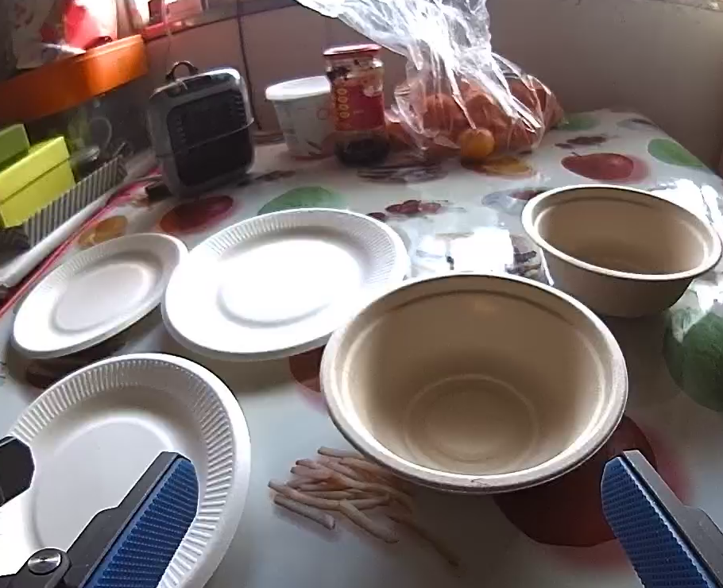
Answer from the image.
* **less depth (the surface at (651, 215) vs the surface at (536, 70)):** The surface at (651, 215)
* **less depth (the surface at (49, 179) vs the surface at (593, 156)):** The surface at (593, 156)
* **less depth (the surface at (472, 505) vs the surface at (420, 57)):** The surface at (472, 505)
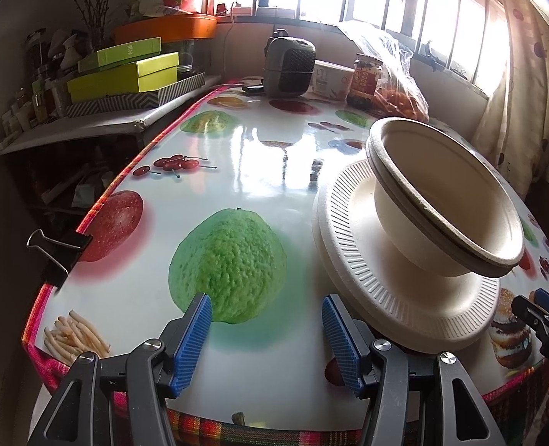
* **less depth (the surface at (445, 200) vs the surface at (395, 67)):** The surface at (445, 200)
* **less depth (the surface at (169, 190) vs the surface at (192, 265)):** The surface at (192, 265)
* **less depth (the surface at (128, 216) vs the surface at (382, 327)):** The surface at (382, 327)
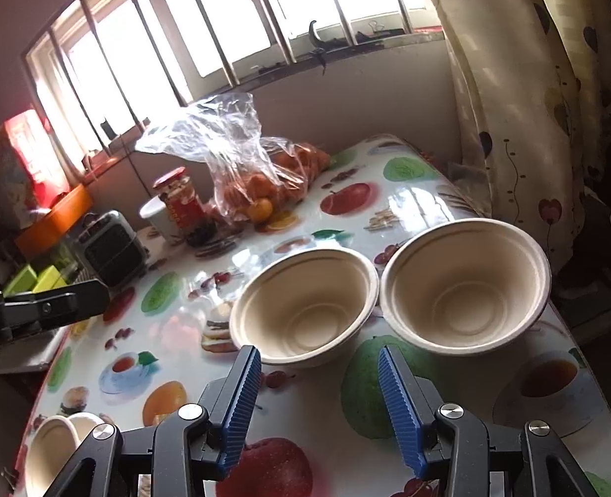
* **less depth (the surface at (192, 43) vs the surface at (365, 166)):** The surface at (365, 166)
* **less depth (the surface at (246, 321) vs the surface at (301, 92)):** The surface at (246, 321)
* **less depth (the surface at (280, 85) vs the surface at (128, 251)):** The surface at (128, 251)
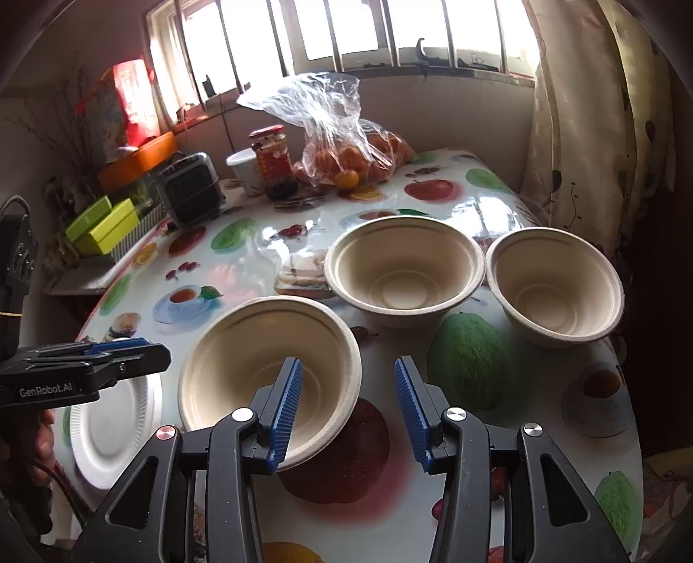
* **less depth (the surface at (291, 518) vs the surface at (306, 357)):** The surface at (291, 518)
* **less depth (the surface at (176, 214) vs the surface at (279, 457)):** The surface at (279, 457)
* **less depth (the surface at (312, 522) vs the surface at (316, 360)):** The surface at (312, 522)
